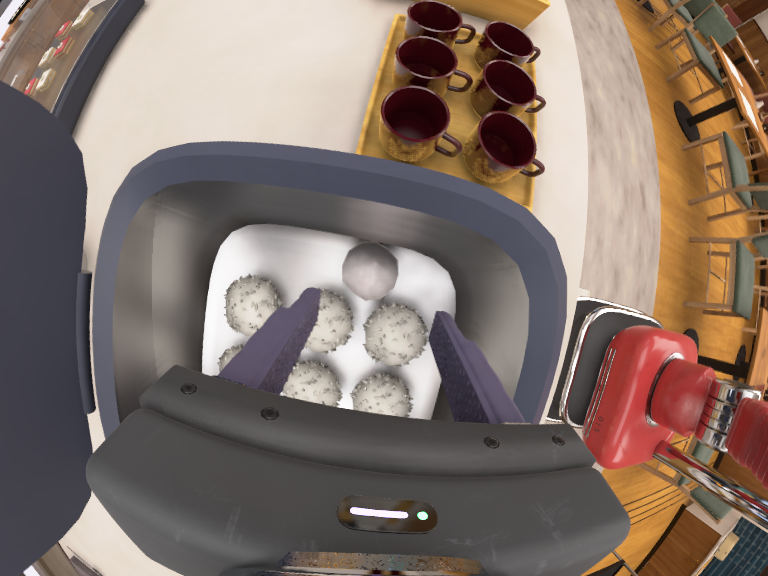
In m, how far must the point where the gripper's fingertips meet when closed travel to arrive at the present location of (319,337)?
0.11

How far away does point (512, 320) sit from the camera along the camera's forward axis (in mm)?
197

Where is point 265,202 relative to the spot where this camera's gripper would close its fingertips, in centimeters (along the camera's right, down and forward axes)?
(-8.6, -8.6, 0.3)

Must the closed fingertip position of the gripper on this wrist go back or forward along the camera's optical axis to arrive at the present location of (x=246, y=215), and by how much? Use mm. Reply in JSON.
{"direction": "forward", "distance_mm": 58}

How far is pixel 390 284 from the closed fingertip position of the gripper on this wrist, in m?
0.09

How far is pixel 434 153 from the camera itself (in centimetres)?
34.8

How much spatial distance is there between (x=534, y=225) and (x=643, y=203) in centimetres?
193.2

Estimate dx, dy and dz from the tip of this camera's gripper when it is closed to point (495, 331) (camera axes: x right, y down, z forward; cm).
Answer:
(9.4, 1.5, 1.6)

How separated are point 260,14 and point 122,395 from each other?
0.59m

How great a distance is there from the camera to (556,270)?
167 mm

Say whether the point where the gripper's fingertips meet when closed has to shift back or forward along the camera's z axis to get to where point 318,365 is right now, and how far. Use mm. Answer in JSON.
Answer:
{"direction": "forward", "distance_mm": 101}

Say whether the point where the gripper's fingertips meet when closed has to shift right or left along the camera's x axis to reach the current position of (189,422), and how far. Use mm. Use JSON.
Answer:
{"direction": "left", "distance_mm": 40}

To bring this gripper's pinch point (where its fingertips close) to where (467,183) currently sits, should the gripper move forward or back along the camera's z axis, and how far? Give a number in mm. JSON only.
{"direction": "back", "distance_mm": 40}

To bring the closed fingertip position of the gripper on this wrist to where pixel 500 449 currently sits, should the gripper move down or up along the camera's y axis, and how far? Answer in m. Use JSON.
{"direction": "down", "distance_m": 0.023}

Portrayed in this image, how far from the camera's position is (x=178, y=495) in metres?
0.04

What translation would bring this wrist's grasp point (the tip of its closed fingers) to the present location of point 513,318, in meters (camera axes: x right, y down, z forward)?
(0.097, 0.002, -0.012)

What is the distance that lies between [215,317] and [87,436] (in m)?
0.21

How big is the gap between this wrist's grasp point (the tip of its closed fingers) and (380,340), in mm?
91

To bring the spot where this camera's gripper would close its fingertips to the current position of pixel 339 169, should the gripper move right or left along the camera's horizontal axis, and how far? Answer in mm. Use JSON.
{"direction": "left", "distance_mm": 19}

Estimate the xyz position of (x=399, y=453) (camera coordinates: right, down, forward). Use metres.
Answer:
(0.004, 0.039, 0.062)
